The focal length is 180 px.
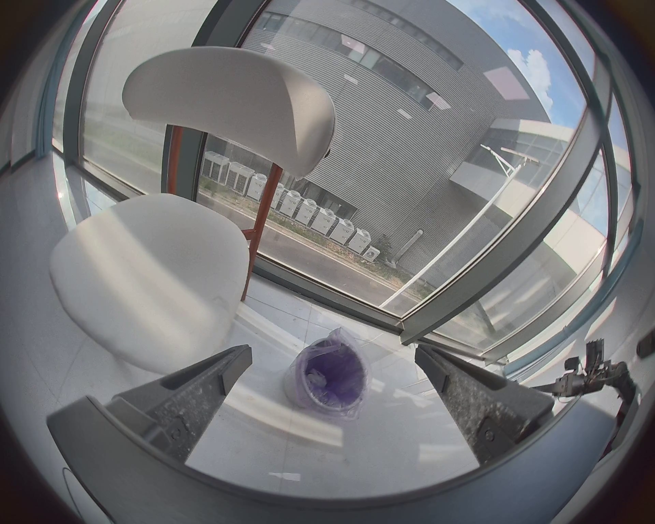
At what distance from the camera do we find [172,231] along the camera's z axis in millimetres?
270

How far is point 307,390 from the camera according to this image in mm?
420

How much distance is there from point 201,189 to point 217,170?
0.14m

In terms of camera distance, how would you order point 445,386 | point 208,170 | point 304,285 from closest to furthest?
point 445,386 < point 208,170 < point 304,285

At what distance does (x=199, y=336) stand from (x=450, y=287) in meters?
1.11

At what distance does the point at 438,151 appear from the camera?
54.7cm

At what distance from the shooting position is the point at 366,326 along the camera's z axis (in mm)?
1030

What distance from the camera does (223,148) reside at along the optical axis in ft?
1.94

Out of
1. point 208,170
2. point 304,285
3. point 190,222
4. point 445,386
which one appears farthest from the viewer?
point 304,285

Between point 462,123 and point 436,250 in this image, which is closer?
point 462,123

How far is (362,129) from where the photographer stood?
54.2 cm

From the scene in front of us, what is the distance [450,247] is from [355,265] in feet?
1.66

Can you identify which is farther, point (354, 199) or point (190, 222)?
point (354, 199)

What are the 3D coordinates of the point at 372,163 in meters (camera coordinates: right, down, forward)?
(0.165, -0.387, 0.617)

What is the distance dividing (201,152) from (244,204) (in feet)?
1.02

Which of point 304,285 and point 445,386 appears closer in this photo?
point 445,386

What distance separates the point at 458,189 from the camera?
62.1 centimetres

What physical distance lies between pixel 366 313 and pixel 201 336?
950mm

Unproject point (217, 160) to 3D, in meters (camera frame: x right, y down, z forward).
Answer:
(-0.476, -0.442, 0.612)

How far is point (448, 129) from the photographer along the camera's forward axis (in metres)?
0.49

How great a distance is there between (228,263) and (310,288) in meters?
0.67

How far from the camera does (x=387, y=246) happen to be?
2.782 feet

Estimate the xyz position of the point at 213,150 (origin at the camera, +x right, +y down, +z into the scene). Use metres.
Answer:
(-0.495, -0.483, 0.591)
